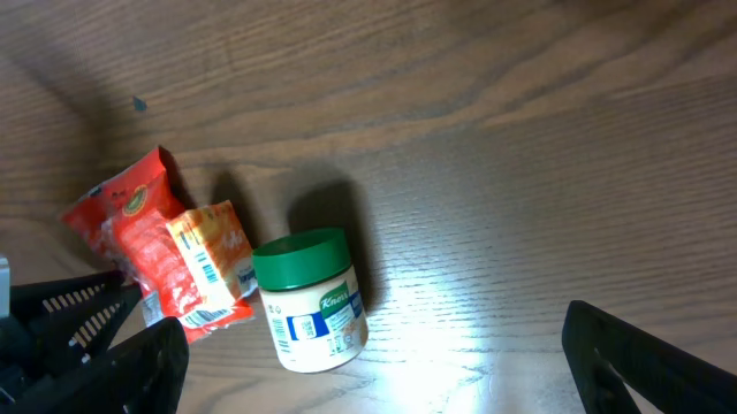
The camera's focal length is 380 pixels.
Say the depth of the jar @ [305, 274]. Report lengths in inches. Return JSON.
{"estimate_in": 9.1}
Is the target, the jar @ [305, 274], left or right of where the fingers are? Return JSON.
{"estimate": "left"}
